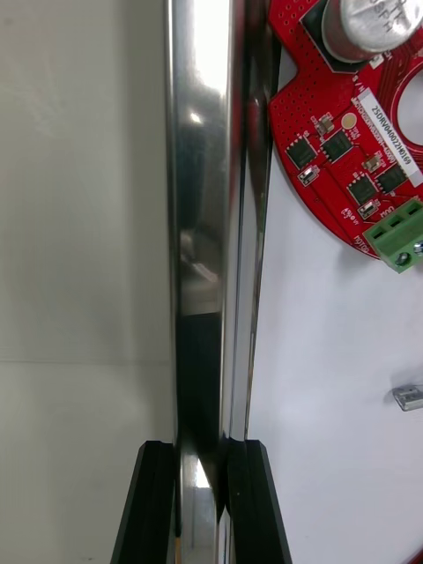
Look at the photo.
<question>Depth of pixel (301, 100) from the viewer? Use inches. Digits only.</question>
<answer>3.3</answer>
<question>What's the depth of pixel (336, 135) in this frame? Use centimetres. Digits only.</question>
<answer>8.7</answer>
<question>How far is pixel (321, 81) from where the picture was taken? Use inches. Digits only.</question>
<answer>3.3</answer>
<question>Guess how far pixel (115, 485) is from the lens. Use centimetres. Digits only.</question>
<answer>12.9</answer>
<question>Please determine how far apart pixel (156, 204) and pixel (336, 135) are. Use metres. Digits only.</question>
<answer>0.049</answer>
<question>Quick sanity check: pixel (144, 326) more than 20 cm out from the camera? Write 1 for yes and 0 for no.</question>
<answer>0</answer>
